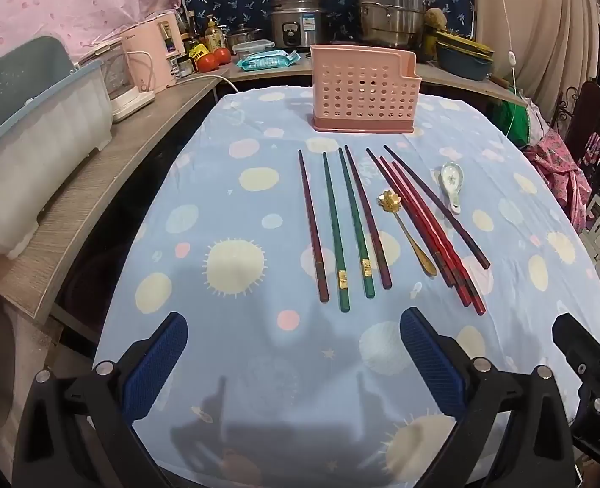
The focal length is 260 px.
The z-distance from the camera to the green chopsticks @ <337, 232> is 11in.
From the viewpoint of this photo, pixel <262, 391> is 7in away.
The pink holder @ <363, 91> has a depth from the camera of 14in.
